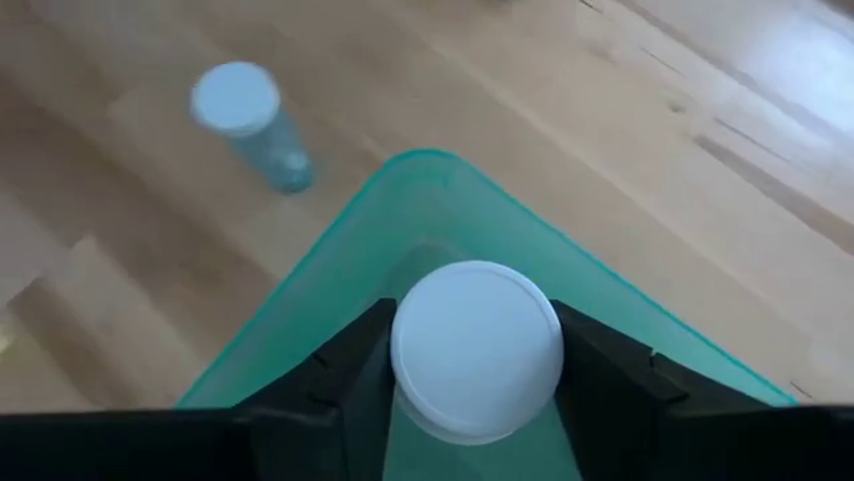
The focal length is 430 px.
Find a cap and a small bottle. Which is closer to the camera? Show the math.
Cap: at (475, 328), depth ≈ 9.1 cm
Small bottle: at (238, 111), depth ≈ 14.8 cm
Depths: 9.1 < 14.8
Closer: cap
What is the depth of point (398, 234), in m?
0.20
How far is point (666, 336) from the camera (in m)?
0.18
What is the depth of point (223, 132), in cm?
14.7
